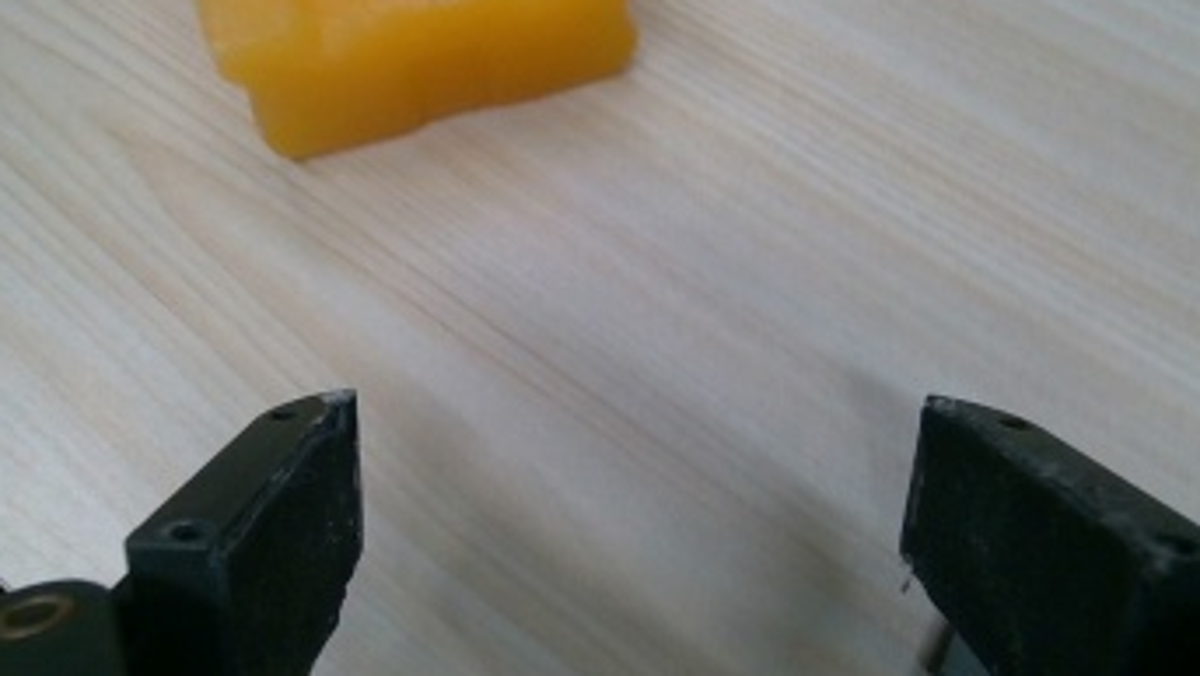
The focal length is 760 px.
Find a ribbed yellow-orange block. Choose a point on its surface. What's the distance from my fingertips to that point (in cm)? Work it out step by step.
Where the fingertips would meet: at (618, 422), depth ≈ 11.2 cm
Ribbed yellow-orange block: at (372, 43), depth ≈ 11.8 cm
Ahead = object depth - fingertip depth = 11.8 - 11.2 = 0.6 cm
Right of the fingertips ≈ -3.8 cm
Down from the fingertips ≈ -5.9 cm
Straight-line distance = sqrt(ahead^2 + right^2 + down^2) = sqrt(0.6^2 + (-3.8)^2 + (-5.9)^2) = 7.0 cm
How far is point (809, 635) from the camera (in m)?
0.12
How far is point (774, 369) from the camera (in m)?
0.13
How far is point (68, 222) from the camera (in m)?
0.14
